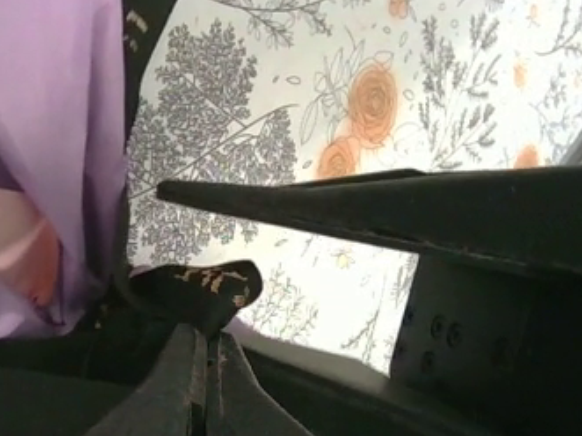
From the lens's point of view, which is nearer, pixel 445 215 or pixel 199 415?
pixel 199 415

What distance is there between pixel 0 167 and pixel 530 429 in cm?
13.1

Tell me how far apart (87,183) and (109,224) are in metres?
0.013

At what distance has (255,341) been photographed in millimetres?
166

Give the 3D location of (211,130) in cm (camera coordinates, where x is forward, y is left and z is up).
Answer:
(26.7, 3.1, 3.3)

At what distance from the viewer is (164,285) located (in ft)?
0.570

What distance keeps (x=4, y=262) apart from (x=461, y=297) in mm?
114

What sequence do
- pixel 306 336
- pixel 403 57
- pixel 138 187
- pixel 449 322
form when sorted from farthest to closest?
pixel 403 57, pixel 306 336, pixel 138 187, pixel 449 322

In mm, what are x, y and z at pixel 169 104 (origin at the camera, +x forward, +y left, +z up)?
(250, 45, 41)

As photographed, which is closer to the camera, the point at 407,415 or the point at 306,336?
the point at 407,415

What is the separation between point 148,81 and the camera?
242 millimetres

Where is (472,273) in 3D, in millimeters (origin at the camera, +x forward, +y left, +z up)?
(178, -44, -14)

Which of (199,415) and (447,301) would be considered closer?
(199,415)

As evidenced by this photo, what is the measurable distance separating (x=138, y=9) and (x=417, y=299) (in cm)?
13.3

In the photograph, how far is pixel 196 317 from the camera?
167 millimetres

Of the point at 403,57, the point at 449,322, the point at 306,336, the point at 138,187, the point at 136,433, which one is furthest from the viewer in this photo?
the point at 403,57

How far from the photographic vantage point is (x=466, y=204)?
0.456 feet

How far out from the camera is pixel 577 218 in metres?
0.126

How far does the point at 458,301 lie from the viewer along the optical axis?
18.0 centimetres

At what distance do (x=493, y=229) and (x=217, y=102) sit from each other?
0.508 feet

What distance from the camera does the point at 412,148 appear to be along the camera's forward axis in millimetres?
375

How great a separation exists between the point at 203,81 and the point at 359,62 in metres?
0.099

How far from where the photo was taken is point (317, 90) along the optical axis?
1.023 ft
